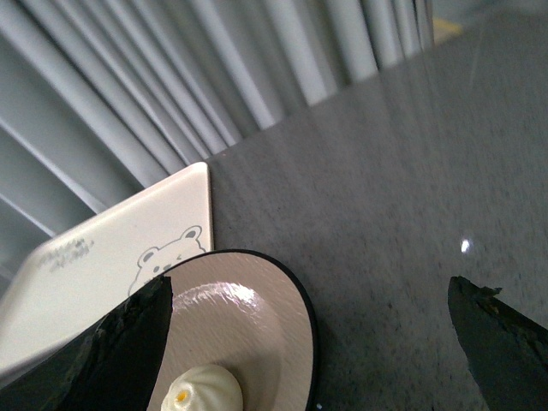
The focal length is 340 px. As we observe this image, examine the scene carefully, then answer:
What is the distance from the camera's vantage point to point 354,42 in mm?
540

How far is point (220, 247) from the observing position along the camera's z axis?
0.415m

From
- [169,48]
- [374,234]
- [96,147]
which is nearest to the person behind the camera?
[374,234]

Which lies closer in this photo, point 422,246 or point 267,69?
point 422,246

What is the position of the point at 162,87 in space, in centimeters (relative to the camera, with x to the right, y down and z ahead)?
(-17.6, -19.2, 53.4)

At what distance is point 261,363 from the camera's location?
254mm

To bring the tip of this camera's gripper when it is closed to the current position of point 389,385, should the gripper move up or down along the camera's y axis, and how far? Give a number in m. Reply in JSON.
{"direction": "down", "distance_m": 0.096}

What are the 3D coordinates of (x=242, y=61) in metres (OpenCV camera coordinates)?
(-0.049, -0.230, 0.526)

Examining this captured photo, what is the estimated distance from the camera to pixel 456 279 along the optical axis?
96 mm

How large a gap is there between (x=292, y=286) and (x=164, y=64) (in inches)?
16.19

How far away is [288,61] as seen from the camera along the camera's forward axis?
1.838ft

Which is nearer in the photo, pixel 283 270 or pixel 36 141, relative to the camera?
pixel 283 270

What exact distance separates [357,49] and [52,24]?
442mm

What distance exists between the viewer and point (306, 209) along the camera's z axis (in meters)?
0.396

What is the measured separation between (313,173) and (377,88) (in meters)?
0.199

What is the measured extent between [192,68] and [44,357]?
44.0 cm

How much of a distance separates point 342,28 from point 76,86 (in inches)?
16.32

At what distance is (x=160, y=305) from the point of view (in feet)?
0.309

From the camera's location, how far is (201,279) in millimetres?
320

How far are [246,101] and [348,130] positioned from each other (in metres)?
0.198

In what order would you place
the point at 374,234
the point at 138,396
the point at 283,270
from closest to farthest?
the point at 138,396, the point at 283,270, the point at 374,234

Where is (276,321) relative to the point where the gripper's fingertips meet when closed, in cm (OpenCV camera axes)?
(-0.6, 6.2, 15.6)

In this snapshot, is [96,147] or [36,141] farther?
[96,147]

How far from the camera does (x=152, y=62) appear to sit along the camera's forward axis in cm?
50.3

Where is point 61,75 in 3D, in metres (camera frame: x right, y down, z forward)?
(-0.309, -0.194, 0.489)

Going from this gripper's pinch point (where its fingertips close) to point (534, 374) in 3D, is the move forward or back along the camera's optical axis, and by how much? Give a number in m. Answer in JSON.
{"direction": "back", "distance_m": 0.032}

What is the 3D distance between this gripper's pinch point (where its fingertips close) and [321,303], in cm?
20.6
